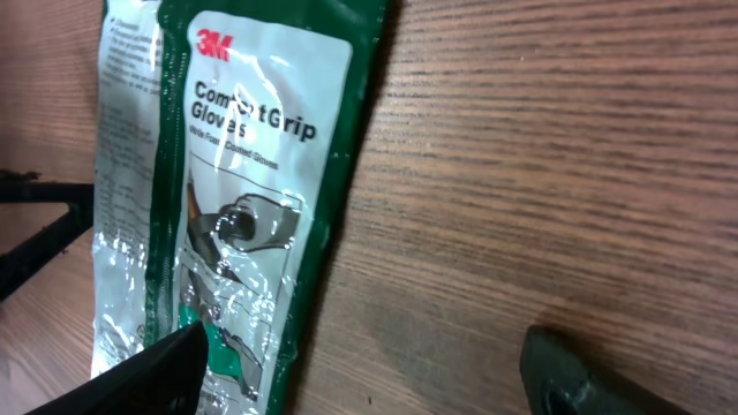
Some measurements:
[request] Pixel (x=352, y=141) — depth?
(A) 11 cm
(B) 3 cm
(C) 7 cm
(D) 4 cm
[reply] A
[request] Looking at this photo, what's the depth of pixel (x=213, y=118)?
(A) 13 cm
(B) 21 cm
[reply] A
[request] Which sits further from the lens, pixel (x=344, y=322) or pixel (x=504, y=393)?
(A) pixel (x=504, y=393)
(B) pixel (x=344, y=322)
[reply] B
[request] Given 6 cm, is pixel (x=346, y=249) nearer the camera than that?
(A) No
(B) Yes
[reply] A
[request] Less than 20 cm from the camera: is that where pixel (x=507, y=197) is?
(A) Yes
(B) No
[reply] A
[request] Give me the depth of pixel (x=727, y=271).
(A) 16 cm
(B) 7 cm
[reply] B
